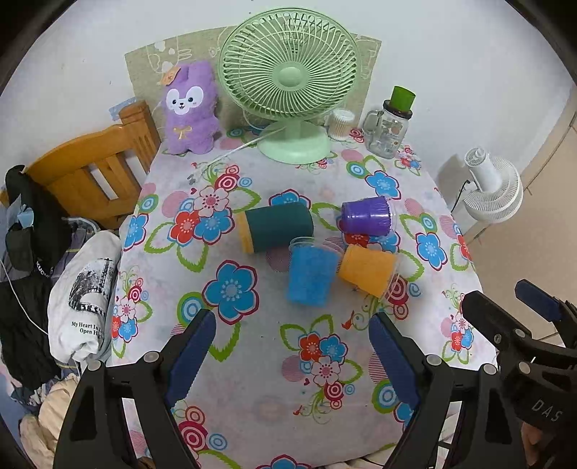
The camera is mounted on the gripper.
what depth is pixel column 128, row 292 at roughly 0.301 m
I'm trying to figure out how much farther back pixel column 185, row 175 is than pixel column 313, row 78. Any idea? roughly 0.179 m
Which of the two, pixel column 258, row 418 or pixel column 431, row 261, is further from the camera? pixel column 431, row 261
Measure the straight-line distance from pixel column 313, row 78 to pixel column 258, row 418. roughly 0.487 m
At what distance from the camera does pixel column 324, row 352 appear? roughly 0.288 m
Say how far pixel column 324, row 352 is from pixel column 185, row 175. roughly 0.441 m
Pixel column 244, row 199 — depth? roughly 0.403 m
